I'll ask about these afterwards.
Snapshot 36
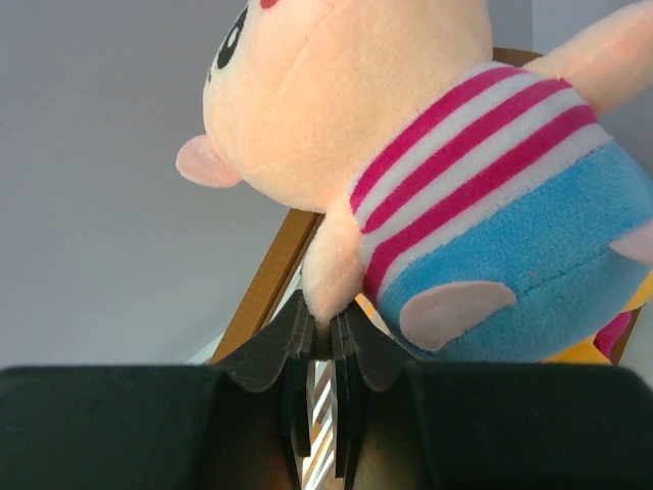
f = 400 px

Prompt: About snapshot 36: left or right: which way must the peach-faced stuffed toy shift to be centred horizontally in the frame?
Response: left

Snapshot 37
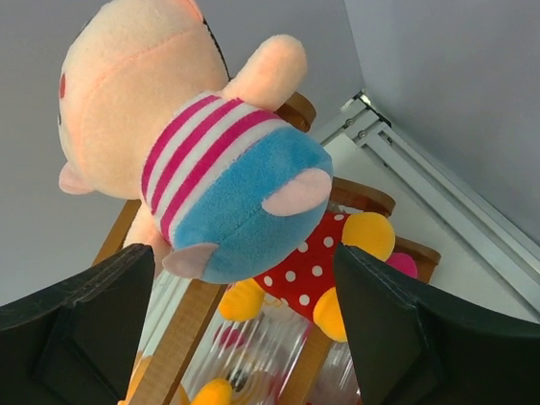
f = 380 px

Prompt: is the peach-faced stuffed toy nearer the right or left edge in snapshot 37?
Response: left

